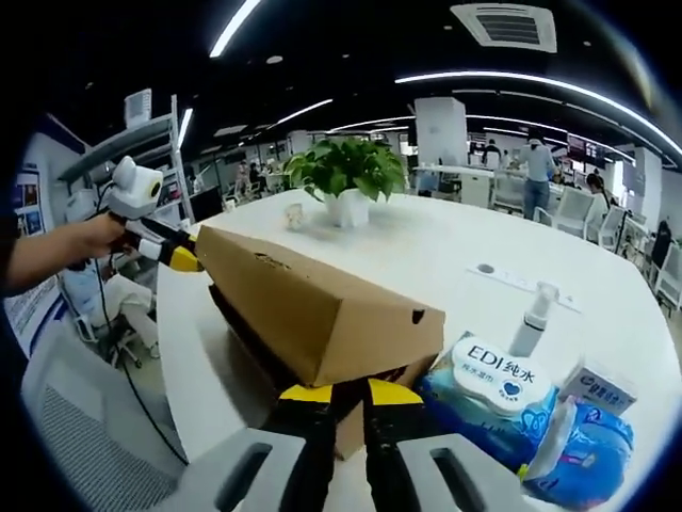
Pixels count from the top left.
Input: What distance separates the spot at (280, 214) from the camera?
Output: 1009 millimetres
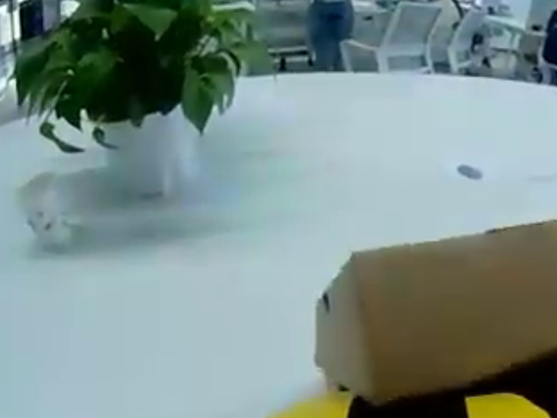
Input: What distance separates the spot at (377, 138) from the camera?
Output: 648 millimetres
